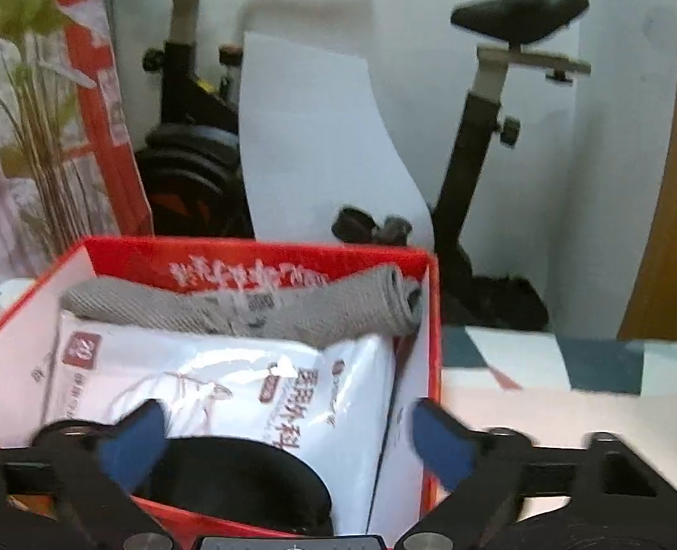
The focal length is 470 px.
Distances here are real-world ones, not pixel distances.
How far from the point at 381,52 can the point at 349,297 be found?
883 millimetres

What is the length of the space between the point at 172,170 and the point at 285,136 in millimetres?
259

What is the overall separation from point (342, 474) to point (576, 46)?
1.037 m

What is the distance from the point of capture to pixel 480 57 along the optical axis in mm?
728

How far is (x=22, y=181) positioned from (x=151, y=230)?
34.0cm

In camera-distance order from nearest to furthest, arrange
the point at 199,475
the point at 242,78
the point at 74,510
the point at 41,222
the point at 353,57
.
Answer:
the point at 74,510 < the point at 199,475 < the point at 41,222 < the point at 242,78 < the point at 353,57

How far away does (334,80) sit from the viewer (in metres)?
0.960

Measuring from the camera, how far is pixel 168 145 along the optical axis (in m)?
0.924

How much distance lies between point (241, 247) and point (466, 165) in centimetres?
58.6

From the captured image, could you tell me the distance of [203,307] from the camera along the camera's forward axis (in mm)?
397

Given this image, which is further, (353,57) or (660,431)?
(353,57)

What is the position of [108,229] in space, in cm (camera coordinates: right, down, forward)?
(-41.2, -8.6, 78.9)

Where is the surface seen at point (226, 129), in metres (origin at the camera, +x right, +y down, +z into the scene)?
(-0.219, -0.291, 0.904)

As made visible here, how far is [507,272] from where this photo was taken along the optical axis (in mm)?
1246

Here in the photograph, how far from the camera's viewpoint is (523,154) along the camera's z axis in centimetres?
106.8

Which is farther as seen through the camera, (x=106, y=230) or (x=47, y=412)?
(x=106, y=230)

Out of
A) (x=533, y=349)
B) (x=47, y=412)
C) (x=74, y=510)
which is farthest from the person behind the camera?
(x=533, y=349)

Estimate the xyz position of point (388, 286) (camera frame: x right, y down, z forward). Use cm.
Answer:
(3.1, 0.7, 29.2)

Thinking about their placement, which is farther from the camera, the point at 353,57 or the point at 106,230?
the point at 353,57

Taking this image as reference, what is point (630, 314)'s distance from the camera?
0.605m

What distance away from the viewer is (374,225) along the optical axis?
2.645 ft

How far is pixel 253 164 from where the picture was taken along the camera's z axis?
861mm

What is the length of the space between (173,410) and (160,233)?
0.825m
